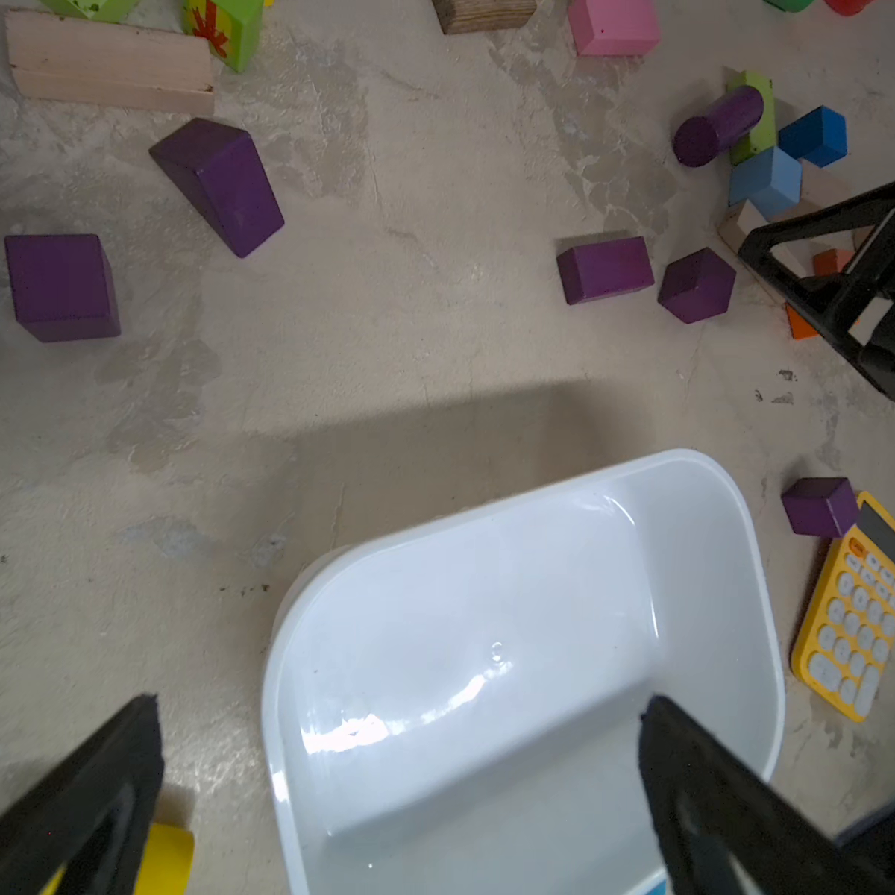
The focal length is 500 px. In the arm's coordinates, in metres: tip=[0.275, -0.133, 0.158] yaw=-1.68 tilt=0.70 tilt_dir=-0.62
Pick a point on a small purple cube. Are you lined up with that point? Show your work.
Small purple cube: pixel (603, 268)
Going straight down, the gripper lands at: (284, 593)
Gap right in the picture: about 0.177 m
Gap up in the picture: about 0.164 m
Picture right, in the arm's axes = (cos(yaw), sin(yaw)) = (cos(-1.68), sin(-1.68)) = (-0.109, -0.994)
Picture up, in the arm's axes = (-sin(yaw), cos(yaw)) = (0.994, -0.109)
Move = gap right * picture right + gap up * picture up = 0.177 * (-0.109, -0.994) + 0.164 * (0.994, -0.109) = (0.144, -0.194) m
Target = tip + move = (0.275, -0.133) + (0.144, -0.194) = (0.419, -0.327) m
Distance to move = sqrt(0.144^2 + (-0.194)^2) = 0.242 m
Lined up (within 0.02 m)? 0.242 >= 0.02, so no
